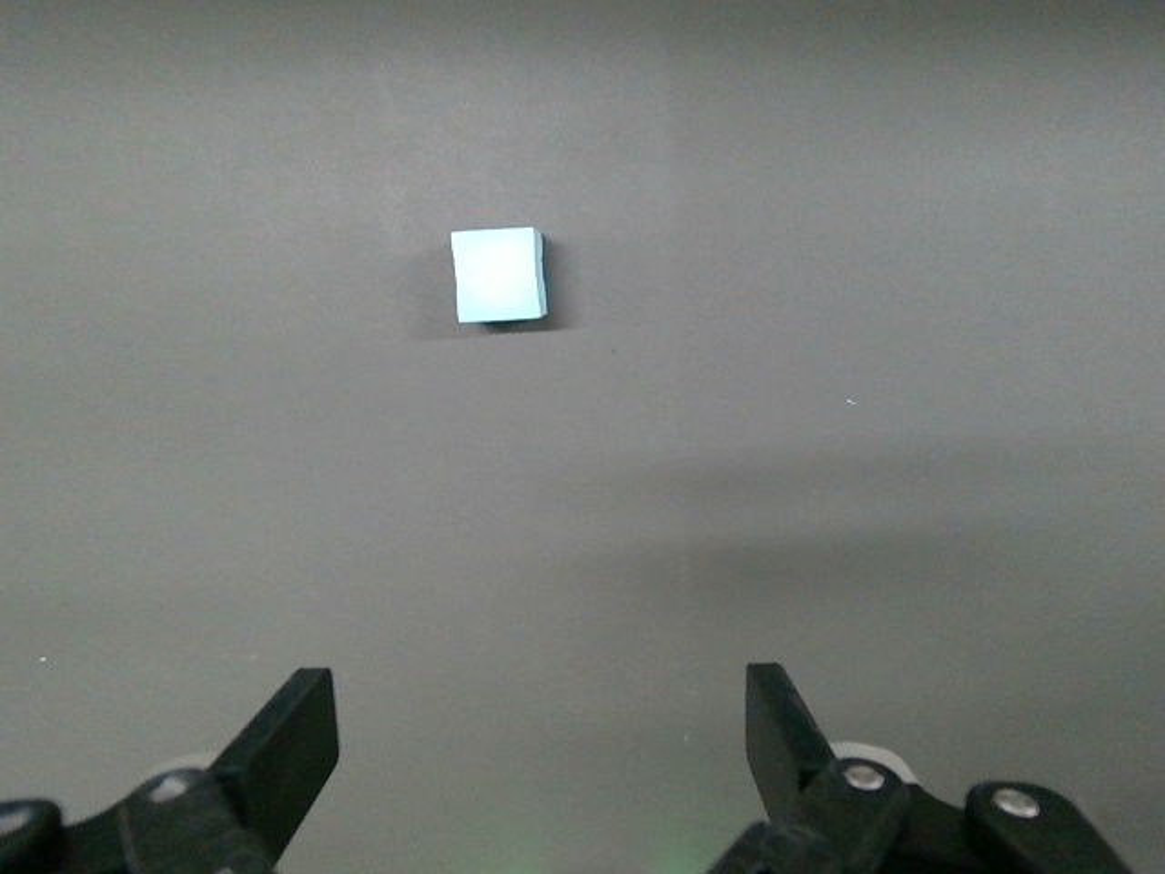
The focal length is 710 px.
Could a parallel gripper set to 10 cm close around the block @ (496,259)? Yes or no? Yes
